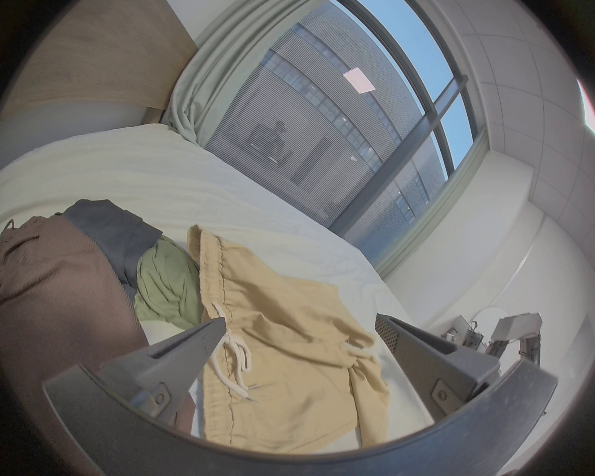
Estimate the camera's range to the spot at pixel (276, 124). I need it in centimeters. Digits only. 93.7
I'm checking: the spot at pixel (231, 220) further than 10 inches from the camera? Yes.
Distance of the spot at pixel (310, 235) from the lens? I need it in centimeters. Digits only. 84.0
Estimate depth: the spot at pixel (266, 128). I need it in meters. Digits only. 0.935
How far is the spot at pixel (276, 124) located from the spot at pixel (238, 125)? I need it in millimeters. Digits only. 252
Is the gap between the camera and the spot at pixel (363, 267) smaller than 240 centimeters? Yes.
